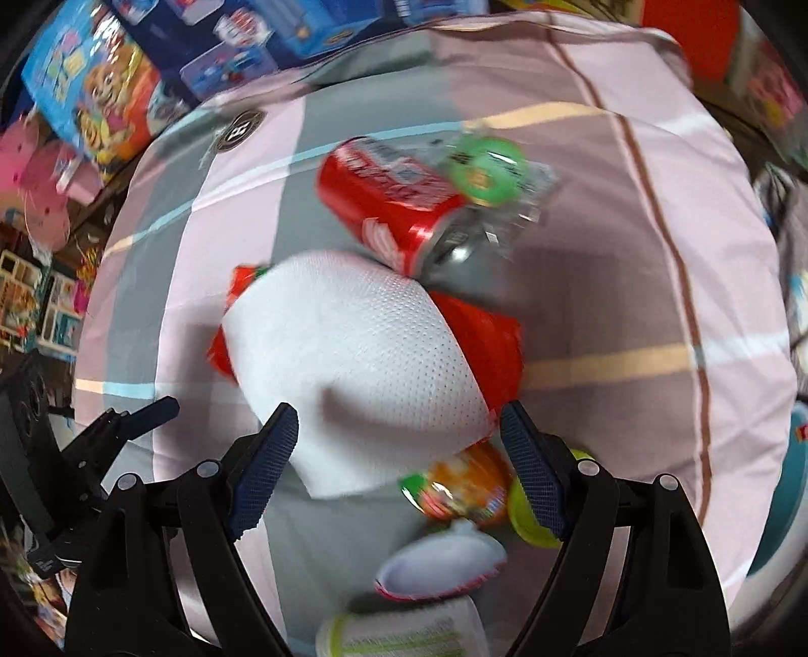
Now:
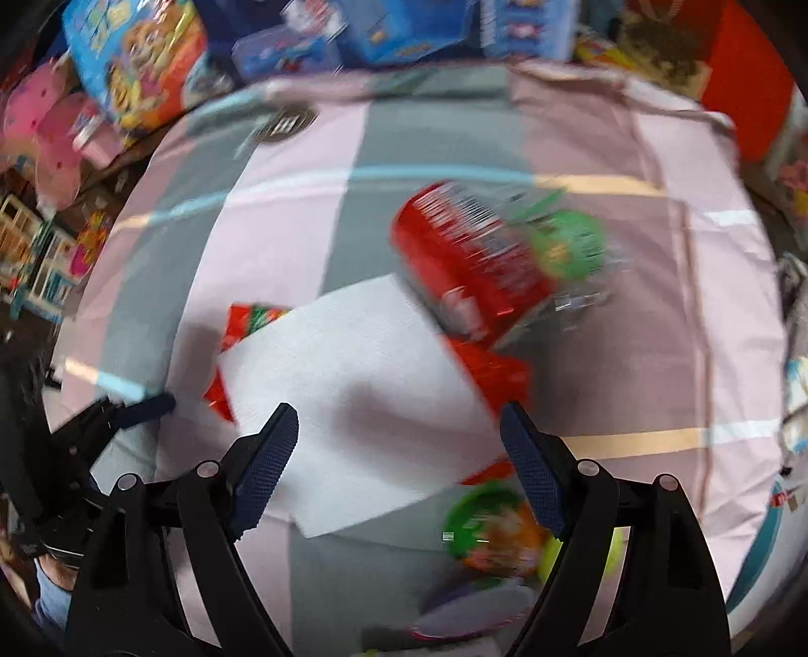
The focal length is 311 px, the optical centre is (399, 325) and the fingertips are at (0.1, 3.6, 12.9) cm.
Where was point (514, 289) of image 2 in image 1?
[425, 209]
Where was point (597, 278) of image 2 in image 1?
[534, 199]
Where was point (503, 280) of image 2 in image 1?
[412, 203]
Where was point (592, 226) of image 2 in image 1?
[522, 152]
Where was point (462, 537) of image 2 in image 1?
[413, 478]
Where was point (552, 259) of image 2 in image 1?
[475, 184]
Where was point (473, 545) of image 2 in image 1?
[424, 486]
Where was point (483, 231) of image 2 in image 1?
[395, 168]
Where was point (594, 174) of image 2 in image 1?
[527, 107]
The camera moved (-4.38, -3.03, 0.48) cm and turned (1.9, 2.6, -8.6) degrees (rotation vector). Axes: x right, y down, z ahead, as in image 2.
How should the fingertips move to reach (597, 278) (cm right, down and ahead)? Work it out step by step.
In image 1: (534, 199)
Lens distortion: too large to triangulate
Depth ≈ 16.9 cm
Right of the camera ≈ 12.7 cm
Down from the camera ≈ -3.0 cm
From the fingertips = (right, down, depth) - fingertips = (12.7, -3.0, 16.9) - (0.1, 3.6, 12.9) = (12.6, -6.6, 4.0) cm
Between the fingers? no
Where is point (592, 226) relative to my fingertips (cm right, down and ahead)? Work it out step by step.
In image 1: (522, 152)
Lens distortion: too large to triangulate
Depth ≈ 16.2 cm
Right of the camera ≈ 12.2 cm
Down from the camera ≈ -6.2 cm
From the fingertips = (right, down, depth) - fingertips = (12.2, -6.2, 16.2) - (0.1, 3.6, 12.9) = (12.1, -9.8, 3.3) cm
Between the fingers? no
